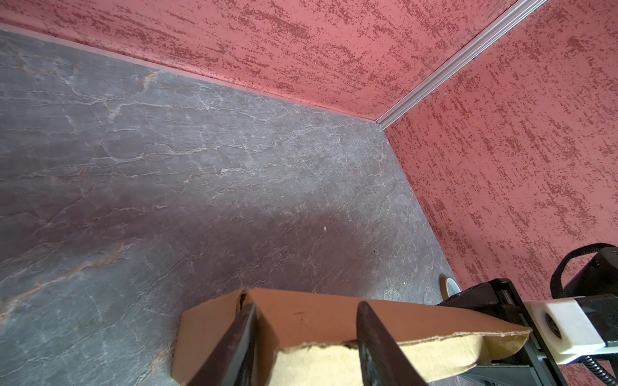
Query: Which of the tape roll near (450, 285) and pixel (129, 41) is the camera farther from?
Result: The tape roll near (450, 285)
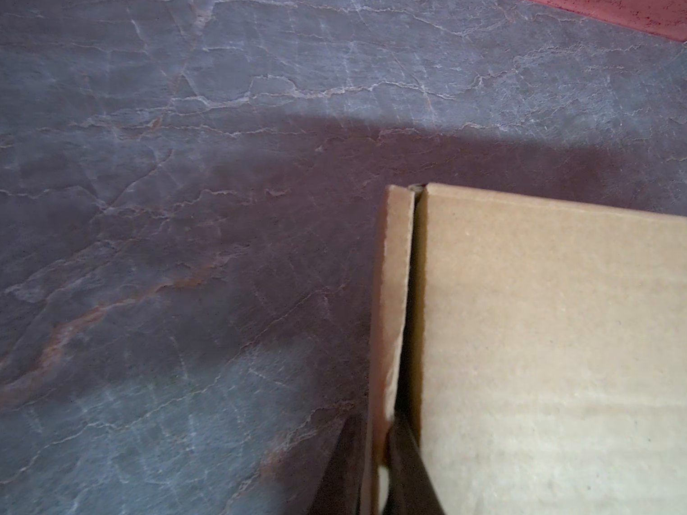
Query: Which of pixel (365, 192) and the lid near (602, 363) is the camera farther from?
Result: Pixel (365, 192)
